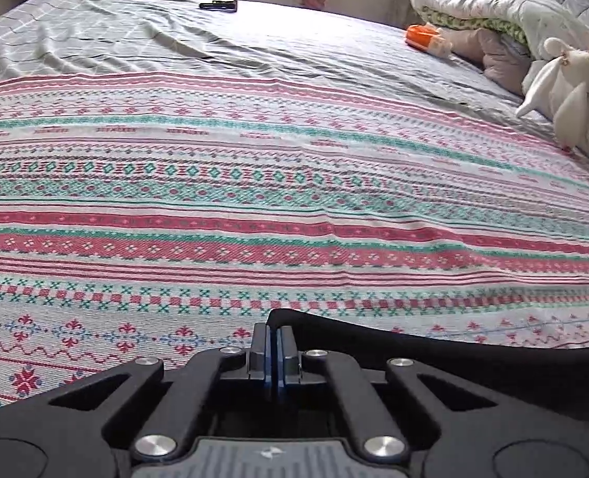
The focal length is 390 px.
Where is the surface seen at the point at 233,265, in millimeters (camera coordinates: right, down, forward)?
(-36, 16, 226)

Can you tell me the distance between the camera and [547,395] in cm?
17.9

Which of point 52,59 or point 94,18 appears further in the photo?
point 94,18

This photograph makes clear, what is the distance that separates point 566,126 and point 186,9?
38.13 inches

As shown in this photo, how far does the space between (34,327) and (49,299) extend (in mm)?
20

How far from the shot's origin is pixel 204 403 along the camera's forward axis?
0.074 metres

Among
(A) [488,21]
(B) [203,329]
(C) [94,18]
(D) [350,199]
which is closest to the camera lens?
(B) [203,329]

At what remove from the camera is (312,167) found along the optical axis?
333 mm

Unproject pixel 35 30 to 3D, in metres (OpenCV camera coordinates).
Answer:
(-0.559, -0.463, 0.618)

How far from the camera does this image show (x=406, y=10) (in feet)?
6.268

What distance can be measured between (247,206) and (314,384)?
0.630ft

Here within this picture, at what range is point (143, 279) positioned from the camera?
0.204 meters

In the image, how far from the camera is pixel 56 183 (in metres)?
0.253

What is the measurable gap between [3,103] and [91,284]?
0.340 m

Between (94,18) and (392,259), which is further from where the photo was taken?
(94,18)

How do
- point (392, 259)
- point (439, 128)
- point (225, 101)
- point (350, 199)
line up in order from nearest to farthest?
point (392, 259) → point (350, 199) → point (225, 101) → point (439, 128)

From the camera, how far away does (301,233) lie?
262 millimetres

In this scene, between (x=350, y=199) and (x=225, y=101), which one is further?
(x=225, y=101)

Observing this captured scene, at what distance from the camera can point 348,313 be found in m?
0.216

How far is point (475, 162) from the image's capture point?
1.404 ft

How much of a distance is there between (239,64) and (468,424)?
56.4 cm

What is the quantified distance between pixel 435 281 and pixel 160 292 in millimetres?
176

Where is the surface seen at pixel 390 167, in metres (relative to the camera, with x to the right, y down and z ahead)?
(0.094, -0.069, 0.366)
